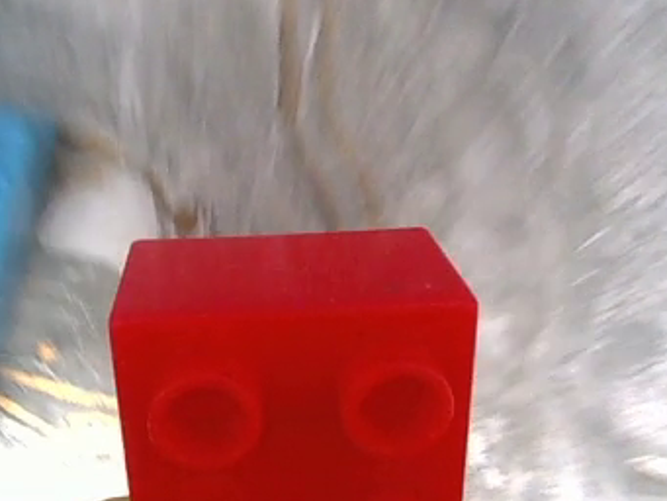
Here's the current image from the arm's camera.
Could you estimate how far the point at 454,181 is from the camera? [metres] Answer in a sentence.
The camera sees the point at 454,181 at a depth of 0.133 metres.
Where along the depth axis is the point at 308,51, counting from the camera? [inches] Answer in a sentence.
From where the picture was taken, the point at 308,51 is about 4.9 inches away.
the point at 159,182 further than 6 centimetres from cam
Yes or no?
yes
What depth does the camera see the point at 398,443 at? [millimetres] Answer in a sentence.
From where the picture was taken, the point at 398,443 is about 67 millimetres away.
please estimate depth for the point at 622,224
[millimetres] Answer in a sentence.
Measured from the camera, the point at 622,224 is 140 millimetres away.
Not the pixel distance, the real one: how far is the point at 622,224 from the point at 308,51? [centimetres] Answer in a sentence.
The real-world distance between the point at 622,224 and the point at 308,51 is approximately 6.4 centimetres.
